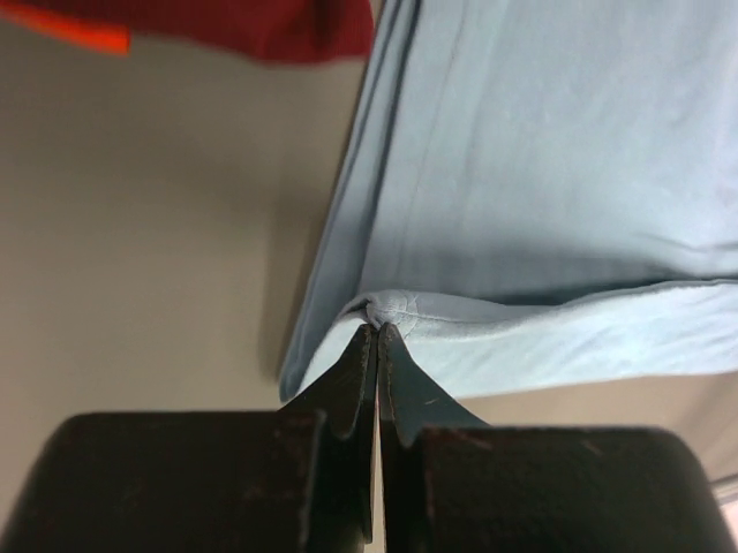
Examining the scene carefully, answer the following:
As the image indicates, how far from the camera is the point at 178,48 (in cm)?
12.5

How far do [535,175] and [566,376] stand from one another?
17.1 cm

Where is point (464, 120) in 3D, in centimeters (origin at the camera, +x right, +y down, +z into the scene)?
(3.4, -5.9, 17.0)

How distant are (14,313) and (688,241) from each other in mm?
334

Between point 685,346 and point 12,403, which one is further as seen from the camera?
point 685,346

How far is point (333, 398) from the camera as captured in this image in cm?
8.6

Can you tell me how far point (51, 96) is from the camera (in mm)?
121

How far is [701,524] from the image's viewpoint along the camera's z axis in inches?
1.16

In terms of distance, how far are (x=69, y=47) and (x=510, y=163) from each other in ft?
0.51

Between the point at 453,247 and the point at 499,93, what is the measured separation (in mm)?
67

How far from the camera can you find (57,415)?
0.599 ft

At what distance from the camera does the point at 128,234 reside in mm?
150

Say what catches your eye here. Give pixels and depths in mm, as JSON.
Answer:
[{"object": "cloth", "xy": [542, 173], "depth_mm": 199}]

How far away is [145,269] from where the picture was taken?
15.9 cm

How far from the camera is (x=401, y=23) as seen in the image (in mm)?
142

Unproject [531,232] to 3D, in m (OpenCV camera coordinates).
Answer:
(0.076, -0.022, 0.218)
